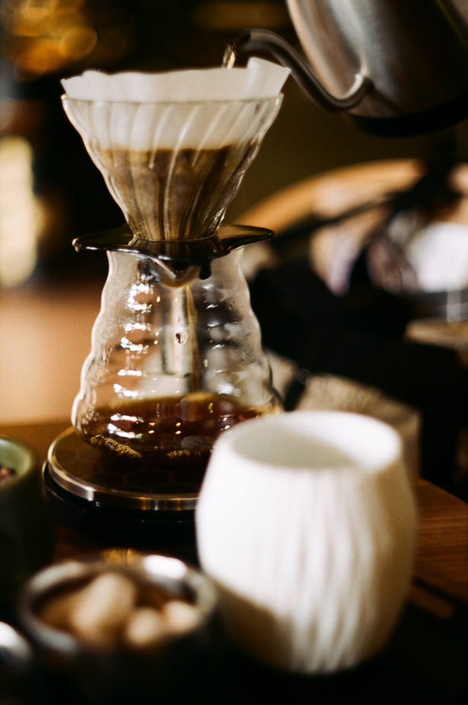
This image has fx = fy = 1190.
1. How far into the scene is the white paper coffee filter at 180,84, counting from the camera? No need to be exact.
23 in
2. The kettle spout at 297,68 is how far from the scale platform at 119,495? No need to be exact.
10 in
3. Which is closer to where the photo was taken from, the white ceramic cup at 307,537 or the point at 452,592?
the white ceramic cup at 307,537
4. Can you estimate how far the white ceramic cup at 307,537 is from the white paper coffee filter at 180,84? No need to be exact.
9 in
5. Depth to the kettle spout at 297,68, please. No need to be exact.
25 in
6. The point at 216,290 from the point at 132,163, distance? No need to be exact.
4 in
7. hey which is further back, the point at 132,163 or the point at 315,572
the point at 132,163
